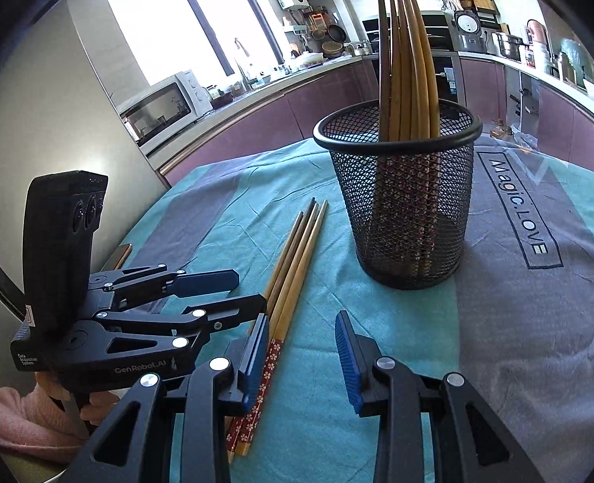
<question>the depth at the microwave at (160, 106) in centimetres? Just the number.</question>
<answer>70.5</answer>
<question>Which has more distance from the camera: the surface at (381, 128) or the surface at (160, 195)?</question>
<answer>surface at (160, 195)</answer>
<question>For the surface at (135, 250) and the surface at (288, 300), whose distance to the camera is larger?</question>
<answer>surface at (135, 250)</answer>
